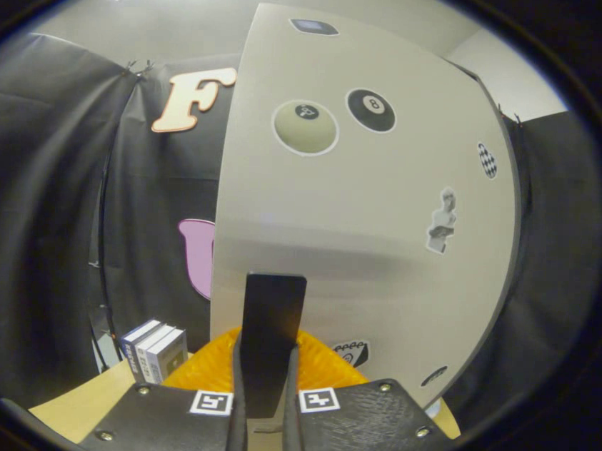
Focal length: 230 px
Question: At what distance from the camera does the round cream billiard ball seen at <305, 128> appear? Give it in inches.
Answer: 6.1 inches

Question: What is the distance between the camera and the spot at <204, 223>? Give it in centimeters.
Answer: 64.1 centimeters

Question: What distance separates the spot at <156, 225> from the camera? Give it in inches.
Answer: 25.5 inches

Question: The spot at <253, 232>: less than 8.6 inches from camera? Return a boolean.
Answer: true

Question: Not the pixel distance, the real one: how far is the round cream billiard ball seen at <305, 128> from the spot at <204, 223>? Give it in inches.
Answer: 22.3 inches

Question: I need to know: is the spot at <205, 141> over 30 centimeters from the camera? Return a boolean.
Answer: true

